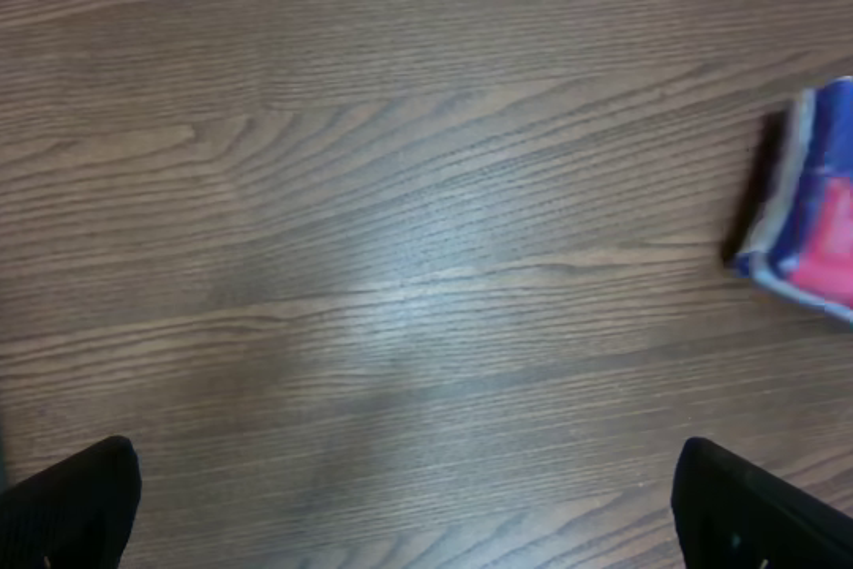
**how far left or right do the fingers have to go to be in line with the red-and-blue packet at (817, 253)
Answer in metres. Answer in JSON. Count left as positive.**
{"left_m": -0.253}

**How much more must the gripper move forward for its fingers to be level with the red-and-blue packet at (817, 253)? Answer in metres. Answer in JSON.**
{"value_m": 0.214}

